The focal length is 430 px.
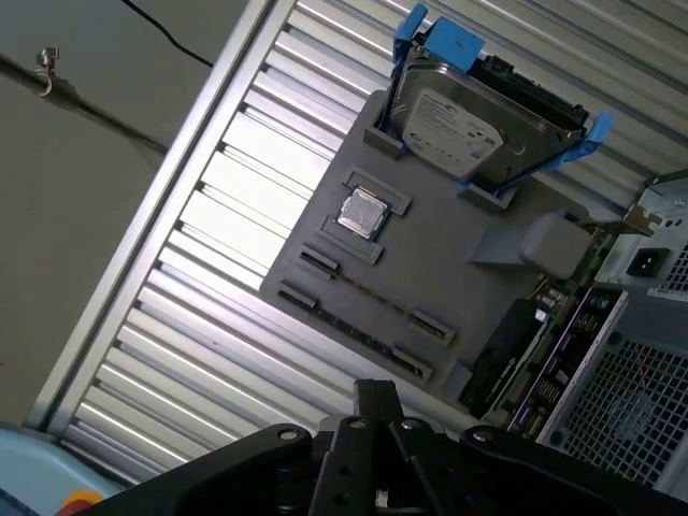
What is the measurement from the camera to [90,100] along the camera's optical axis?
1.16 metres

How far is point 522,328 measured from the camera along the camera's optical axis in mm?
294

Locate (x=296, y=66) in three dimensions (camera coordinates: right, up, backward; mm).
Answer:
(-42, 172, -370)

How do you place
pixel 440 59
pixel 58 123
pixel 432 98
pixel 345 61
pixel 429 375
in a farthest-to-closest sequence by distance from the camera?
pixel 58 123 > pixel 345 61 > pixel 429 375 > pixel 432 98 > pixel 440 59

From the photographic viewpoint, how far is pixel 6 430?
343 mm

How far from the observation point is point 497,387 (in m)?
0.29

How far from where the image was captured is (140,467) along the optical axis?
378 mm

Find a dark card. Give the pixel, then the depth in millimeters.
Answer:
(512, 348), 294 millimeters

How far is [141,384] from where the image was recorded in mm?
378

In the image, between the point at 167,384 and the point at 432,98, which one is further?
the point at 167,384

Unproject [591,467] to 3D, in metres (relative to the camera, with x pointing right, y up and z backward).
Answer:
(0.055, -0.045, -0.093)

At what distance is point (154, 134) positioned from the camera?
3.796 feet

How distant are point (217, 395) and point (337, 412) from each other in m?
0.11

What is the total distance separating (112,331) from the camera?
37.6 centimetres

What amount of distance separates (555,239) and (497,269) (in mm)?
139

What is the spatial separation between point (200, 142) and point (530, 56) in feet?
0.98

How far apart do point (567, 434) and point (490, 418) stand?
85 mm

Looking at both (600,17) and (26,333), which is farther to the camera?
(26,333)
